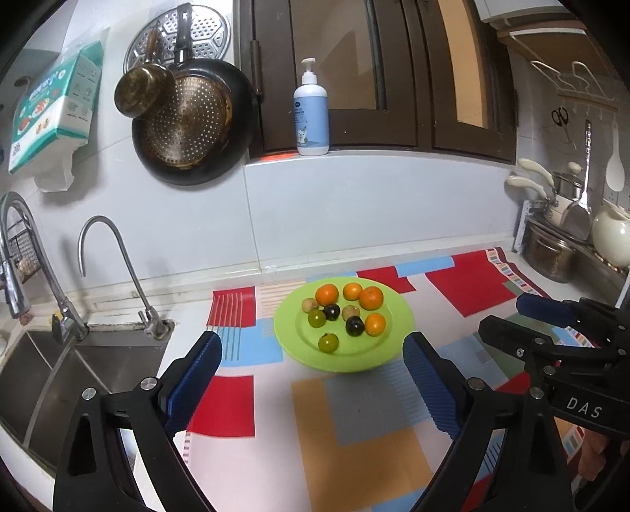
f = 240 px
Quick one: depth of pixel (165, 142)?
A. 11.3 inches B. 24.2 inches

A

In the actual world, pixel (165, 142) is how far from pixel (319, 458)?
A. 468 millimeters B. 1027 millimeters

A

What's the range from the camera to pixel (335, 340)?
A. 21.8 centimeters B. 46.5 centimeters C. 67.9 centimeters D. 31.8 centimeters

D

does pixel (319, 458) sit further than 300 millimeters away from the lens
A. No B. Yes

A

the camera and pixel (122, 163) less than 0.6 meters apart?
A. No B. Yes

B

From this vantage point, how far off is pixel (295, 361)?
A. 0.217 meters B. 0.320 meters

B

